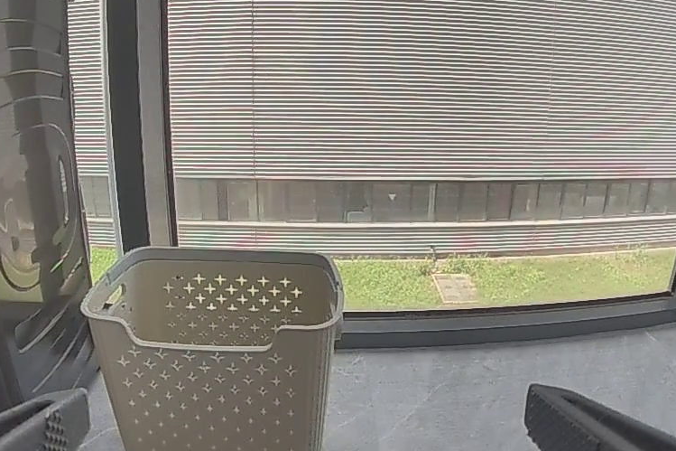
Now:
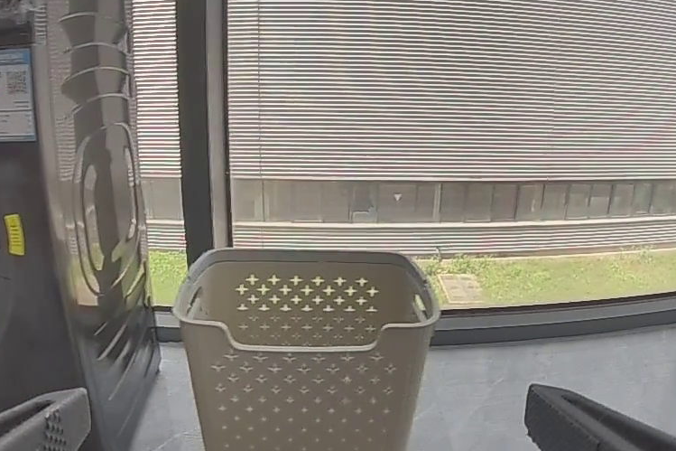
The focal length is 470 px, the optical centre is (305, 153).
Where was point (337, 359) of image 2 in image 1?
[236, 358]
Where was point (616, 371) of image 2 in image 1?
[568, 376]
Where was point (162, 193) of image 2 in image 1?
[106, 193]
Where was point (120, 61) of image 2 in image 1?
[55, 65]
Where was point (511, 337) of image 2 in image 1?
[460, 341]
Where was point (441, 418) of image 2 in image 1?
[374, 421]
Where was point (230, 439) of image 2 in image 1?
[144, 433]
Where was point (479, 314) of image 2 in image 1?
[428, 317]
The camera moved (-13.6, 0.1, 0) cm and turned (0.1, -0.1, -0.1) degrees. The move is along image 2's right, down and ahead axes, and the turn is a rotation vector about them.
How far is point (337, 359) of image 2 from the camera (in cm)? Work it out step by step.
In image 1: (236, 358)
Lens distortion: too large to triangulate
Depth by eye ≈ 59.9 cm
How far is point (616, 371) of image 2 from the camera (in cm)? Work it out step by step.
In image 1: (568, 376)
Lens distortion: too large to triangulate
Depth by eye ≈ 93.1 cm
